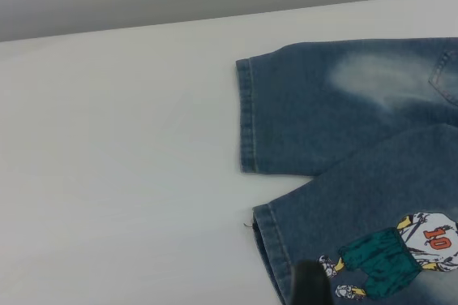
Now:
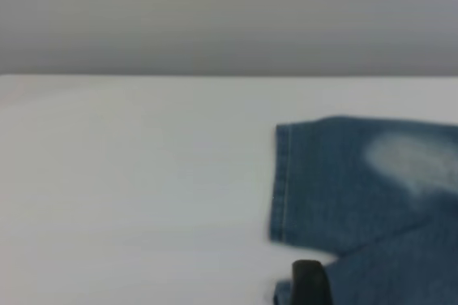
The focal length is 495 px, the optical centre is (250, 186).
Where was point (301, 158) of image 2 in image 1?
[266, 89]
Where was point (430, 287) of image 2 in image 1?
[410, 191]
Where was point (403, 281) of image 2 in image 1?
[382, 189]
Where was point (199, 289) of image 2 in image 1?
[174, 227]
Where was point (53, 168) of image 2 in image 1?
[6, 130]
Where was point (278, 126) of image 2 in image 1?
[238, 62]
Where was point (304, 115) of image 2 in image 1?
[264, 49]
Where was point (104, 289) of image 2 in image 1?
[74, 240]
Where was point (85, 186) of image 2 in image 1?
[42, 143]
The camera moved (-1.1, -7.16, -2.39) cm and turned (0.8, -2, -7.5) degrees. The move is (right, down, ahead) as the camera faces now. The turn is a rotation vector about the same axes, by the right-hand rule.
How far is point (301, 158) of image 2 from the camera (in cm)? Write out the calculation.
Match in image 1: (266, 89)
Lens distortion: small
Without the rotation = (266, 89) rotated by (-0.8, 2, 7.5) degrees = (295, 100)
Disparity in y = 100 - 158 = -58 px
Pixels from centre = 100 - 186 = -86 px
Depth = (focal length * move down - pixels from centre * move ahead) / disparity = (495 * (-7.16) - (-86) * (-2.39)) / (-58) = (-3544.2 - 205.54) / (-58) = -3749.74 / (-58) = 64.7 cm
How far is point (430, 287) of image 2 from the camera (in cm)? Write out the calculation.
Match in image 1: (410, 191)
Lens distortion: small
Without the rotation = (410, 191) rotated by (-0.8, 2, 7.5) degrees = (427, 220)
Disparity in y = 220 - 287 = -67 px
Pixels from centre = 220 - 186 = 34 px
Depth = (focal length * move down - pixels from centre * move ahead) / disparity = (495 * (-7.16) - 34 * (-2.39)) / (-67) = (-3544.2 - (-81.26)) / (-67) = -3462.94 / (-67) = 51.7 cm
